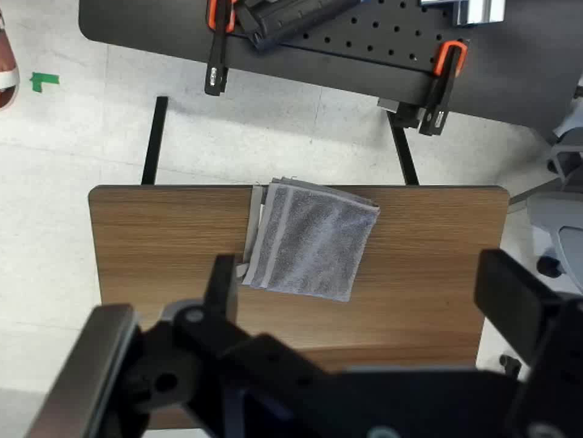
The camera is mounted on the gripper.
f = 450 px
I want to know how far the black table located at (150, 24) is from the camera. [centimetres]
56.2
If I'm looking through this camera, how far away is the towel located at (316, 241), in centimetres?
65.8
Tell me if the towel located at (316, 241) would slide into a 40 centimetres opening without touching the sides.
Yes.
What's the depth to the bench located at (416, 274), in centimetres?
69.7
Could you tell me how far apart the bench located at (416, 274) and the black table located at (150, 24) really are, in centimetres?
51.9
